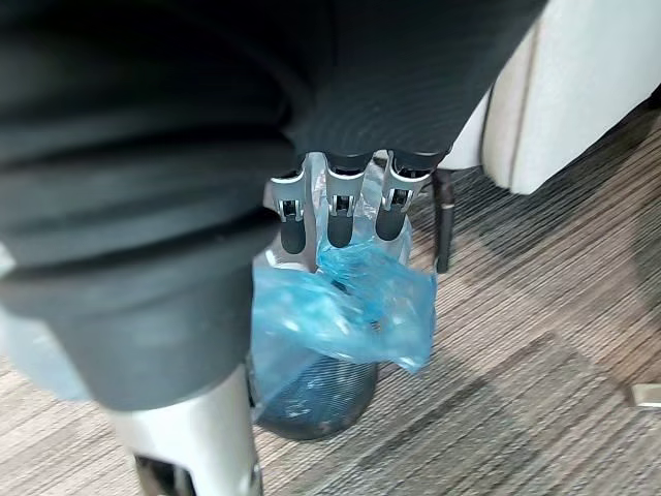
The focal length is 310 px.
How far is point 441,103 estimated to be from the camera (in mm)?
64

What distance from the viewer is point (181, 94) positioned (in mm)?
44

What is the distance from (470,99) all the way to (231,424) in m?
0.086

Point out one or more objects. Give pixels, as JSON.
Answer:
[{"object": "small dark bin", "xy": [315, 413]}]

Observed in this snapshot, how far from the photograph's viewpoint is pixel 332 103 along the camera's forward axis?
0.063m

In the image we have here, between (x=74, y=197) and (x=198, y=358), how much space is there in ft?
0.113

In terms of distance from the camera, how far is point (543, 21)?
0.759ft

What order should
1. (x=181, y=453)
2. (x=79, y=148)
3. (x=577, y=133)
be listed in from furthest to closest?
(x=577, y=133) > (x=181, y=453) > (x=79, y=148)

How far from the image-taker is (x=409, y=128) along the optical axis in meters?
0.070

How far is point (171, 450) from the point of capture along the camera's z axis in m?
0.064

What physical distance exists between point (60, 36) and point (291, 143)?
0.034 meters

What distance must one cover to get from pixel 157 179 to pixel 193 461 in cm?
5.7

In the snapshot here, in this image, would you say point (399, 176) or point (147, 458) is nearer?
point (147, 458)

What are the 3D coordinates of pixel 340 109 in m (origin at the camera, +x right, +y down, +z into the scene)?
(0.004, -0.031, 0.064)

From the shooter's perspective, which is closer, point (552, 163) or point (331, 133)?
point (331, 133)

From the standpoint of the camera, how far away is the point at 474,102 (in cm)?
6.6

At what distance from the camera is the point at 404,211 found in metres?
0.148

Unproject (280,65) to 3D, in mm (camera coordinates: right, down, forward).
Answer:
(-7, -31, 50)
